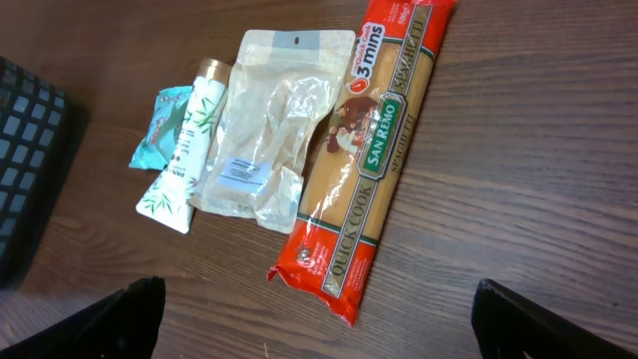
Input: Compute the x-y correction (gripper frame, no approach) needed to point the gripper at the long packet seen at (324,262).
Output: Move 0.6 cm to the right and 10.5 cm down.
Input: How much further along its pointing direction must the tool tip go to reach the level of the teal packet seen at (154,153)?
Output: Still 31.8 cm.
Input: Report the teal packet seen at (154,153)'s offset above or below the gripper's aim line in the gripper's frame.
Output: The up/down offset of the teal packet seen at (154,153) from the tool axis, in gripper coordinates, is 7.2 cm down.
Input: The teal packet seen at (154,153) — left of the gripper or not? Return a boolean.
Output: True
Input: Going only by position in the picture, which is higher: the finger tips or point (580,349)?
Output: In the picture, the finger tips appear higher than point (580,349).
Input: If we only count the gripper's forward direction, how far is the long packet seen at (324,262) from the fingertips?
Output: About 14.4 cm.
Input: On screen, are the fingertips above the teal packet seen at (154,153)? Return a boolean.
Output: False.
